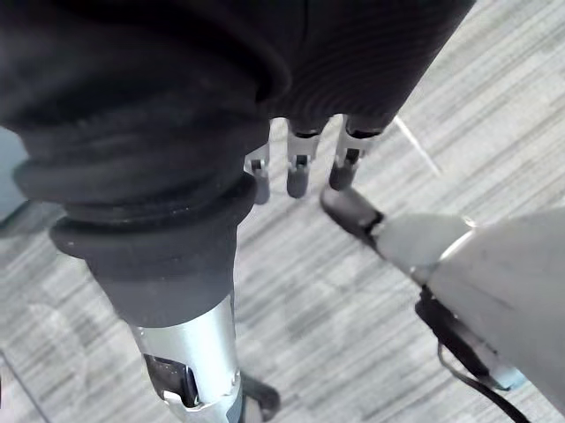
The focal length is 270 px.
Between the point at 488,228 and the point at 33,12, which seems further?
the point at 488,228

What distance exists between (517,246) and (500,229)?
28 mm

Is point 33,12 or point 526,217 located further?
point 526,217

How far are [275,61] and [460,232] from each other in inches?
9.56

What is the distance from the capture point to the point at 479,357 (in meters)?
0.19

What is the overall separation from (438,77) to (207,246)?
0.66 m

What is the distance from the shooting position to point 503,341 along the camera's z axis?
0.497ft

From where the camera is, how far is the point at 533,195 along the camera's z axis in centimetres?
54.9

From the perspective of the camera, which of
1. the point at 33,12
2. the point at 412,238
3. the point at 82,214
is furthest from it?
the point at 412,238

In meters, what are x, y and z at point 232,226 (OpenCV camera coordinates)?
(-0.011, 0.001, 0.068)

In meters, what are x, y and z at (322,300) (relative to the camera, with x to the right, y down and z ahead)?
(0.094, 0.163, 0.555)

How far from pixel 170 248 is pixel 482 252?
0.680 feet

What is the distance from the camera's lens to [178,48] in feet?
0.13

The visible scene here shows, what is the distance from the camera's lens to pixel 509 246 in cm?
16.8

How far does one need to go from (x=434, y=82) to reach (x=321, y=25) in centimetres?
63.8

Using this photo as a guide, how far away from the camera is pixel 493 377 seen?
19.1 centimetres

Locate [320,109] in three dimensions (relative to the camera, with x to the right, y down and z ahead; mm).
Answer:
(12, -32, 76)

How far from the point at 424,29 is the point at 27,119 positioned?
0.241 ft

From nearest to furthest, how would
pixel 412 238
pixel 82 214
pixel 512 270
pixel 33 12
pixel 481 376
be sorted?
pixel 33 12 → pixel 82 214 → pixel 512 270 → pixel 481 376 → pixel 412 238

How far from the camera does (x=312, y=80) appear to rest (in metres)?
0.06

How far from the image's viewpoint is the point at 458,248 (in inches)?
8.40

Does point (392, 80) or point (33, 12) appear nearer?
point (33, 12)

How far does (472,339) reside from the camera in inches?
7.71
